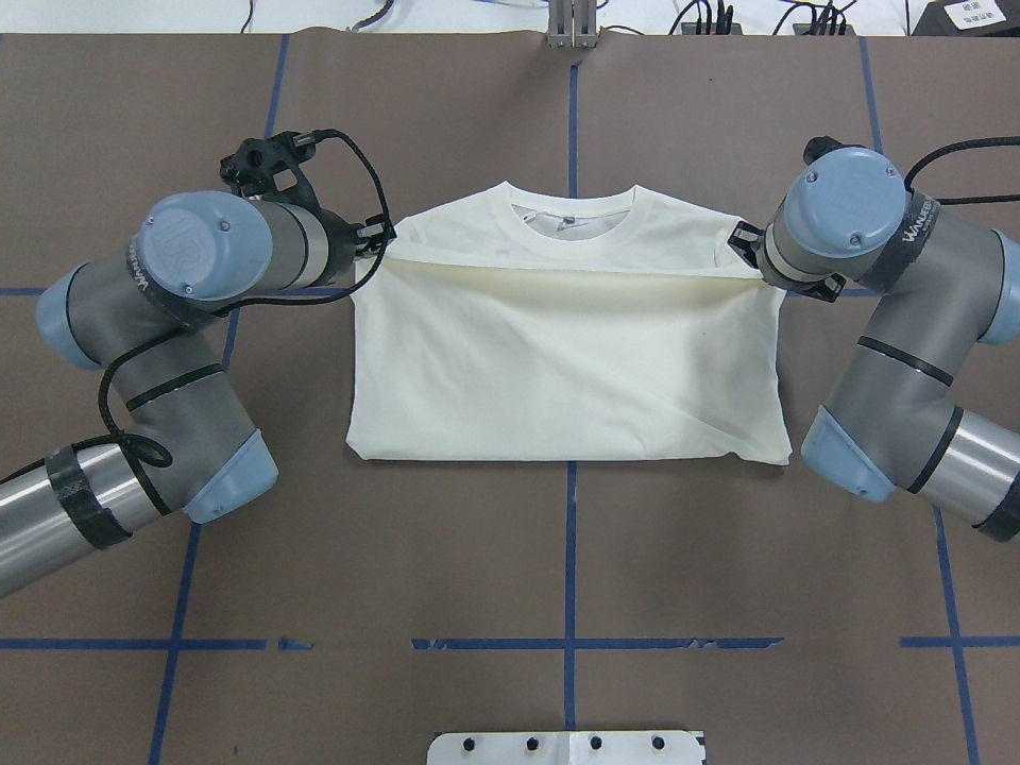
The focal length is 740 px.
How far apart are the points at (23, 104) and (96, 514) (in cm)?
75.3
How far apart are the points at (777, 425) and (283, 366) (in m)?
0.567
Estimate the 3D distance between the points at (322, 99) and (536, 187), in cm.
31.6
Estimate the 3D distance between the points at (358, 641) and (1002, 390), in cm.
76.5
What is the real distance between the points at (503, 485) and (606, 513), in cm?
11.8
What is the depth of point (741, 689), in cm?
74.3
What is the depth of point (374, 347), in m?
0.844
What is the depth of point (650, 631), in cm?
76.4
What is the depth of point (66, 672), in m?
0.739
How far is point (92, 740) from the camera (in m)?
0.714
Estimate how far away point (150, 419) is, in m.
0.565
